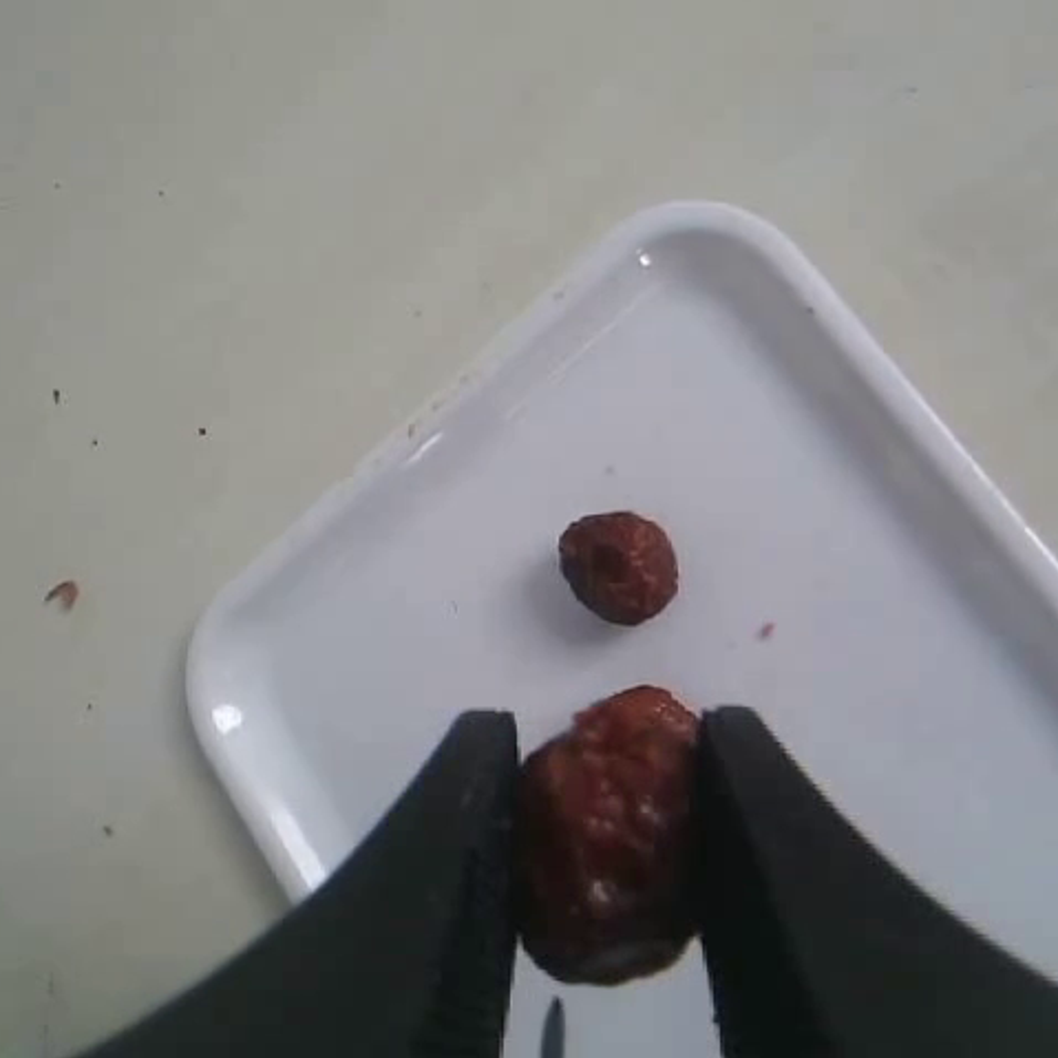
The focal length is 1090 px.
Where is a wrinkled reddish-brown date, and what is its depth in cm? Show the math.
Pixel: (604, 794)
Edge pixels: (604, 984), (608, 699)
Span in pixels = sqrt((608 - 604)**2 + (984 - 699)**2) = 285 px
Physical span ~ 2.7 cm
Depth = focal length * physical span / span in pixels = 1090 * 2.7 / 285 = 10.3 cm
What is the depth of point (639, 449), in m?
0.25
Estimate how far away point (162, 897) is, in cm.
30.6
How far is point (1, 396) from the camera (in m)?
0.33
